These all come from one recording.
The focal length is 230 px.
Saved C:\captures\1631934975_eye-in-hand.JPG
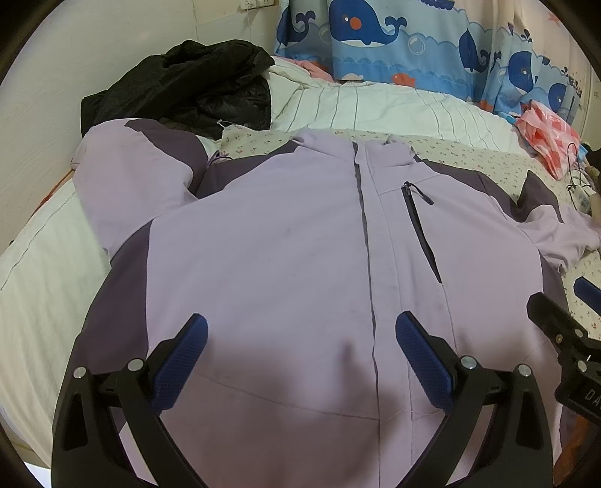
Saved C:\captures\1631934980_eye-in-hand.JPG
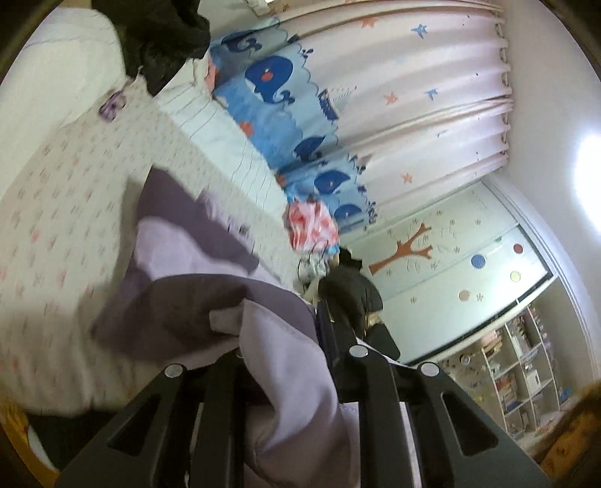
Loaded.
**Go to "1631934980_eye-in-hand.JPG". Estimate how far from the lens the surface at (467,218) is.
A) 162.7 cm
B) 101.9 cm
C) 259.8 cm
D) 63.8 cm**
A

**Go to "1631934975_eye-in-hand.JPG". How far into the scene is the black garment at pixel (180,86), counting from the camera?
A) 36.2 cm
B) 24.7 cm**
A

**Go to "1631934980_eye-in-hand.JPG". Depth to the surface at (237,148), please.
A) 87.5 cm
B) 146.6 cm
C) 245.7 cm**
A

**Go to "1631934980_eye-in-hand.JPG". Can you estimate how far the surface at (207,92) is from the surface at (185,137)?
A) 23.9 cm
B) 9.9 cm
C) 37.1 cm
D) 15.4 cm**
C

